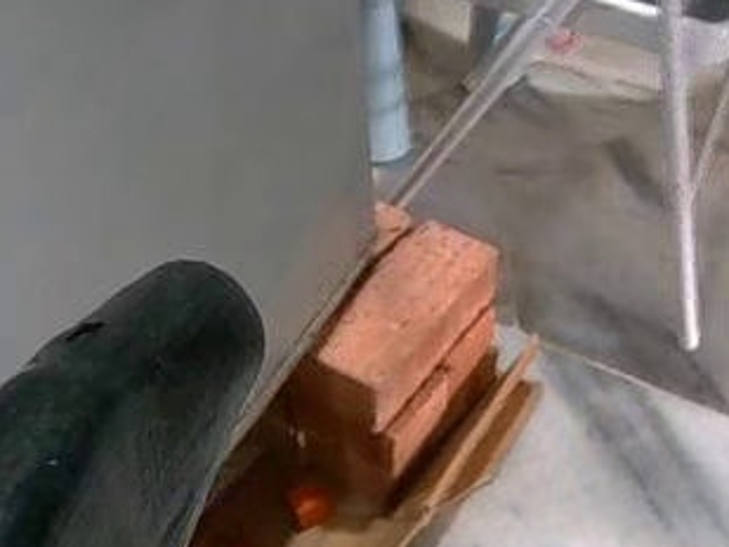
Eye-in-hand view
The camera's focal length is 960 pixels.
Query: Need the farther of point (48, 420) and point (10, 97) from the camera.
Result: The farther one is point (10, 97).
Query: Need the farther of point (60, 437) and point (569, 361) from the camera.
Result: The farther one is point (569, 361).
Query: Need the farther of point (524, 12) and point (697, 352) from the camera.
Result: The farther one is point (697, 352).
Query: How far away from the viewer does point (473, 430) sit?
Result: The depth is 93.9 cm.
